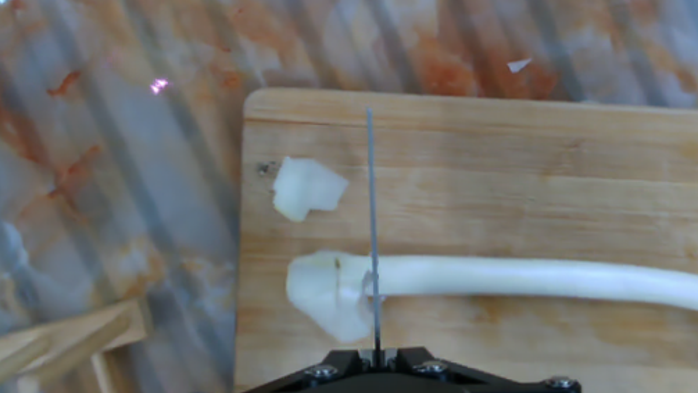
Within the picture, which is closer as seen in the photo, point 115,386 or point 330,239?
point 330,239

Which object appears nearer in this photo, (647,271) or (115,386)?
(647,271)

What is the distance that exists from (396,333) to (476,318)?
0.146 ft

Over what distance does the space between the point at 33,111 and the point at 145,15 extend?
0.08 metres

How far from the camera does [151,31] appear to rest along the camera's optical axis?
34.8 centimetres

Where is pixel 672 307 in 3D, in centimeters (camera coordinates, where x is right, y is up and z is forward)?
(17.5, -6.0, 33.1)

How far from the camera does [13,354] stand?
323mm

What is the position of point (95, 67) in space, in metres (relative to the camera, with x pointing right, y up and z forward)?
(-0.138, 0.070, 0.351)

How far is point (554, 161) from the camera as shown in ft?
1.08

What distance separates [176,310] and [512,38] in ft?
0.79

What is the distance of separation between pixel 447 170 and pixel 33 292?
0.24 m

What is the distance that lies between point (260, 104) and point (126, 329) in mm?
141

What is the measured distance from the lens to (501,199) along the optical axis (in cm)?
33.1

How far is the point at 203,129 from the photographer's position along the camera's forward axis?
35.1 centimetres

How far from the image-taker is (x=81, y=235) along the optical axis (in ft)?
1.17

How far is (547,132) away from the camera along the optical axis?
0.33m

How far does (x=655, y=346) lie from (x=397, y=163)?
0.564 feet

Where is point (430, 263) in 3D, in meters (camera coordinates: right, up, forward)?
(0.043, -0.035, 0.325)

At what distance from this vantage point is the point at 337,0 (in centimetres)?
34.4

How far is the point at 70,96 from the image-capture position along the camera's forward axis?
35.2cm

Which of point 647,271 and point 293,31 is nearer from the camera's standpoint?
point 647,271
